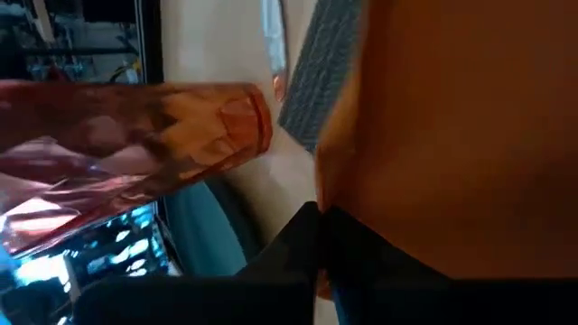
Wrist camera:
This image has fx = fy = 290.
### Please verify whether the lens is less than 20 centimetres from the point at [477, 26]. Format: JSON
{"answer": true}

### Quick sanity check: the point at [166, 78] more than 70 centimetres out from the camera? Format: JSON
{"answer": false}

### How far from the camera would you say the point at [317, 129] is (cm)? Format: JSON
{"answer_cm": 18.7}

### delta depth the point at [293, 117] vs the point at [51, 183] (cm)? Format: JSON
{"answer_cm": 5.5}

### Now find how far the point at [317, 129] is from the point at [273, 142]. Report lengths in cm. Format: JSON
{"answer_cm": 5.0}

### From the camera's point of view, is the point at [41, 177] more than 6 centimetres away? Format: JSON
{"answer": true}

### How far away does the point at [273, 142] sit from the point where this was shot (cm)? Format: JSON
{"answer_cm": 22.6}

